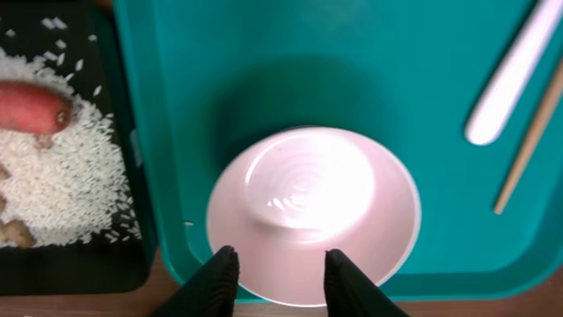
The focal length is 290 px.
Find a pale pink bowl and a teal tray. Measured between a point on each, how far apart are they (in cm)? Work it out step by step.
Pale pink bowl: pixel (315, 194), depth ≈ 20.5 cm
Teal tray: pixel (249, 69), depth ≈ 17.6 cm
Gap in the image plane ≈ 9.2 cm
Depth gap = 20.5 − 17.6 = 2.9 cm
Distance = √(gap in the image plane² + depth gap²) = √(9.2² + 2.9²) = 9.6 cm
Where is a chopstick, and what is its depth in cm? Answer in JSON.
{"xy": [546, 114], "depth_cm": 18.3}
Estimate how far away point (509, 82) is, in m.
0.17
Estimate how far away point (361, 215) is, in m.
0.21
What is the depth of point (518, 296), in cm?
25.5
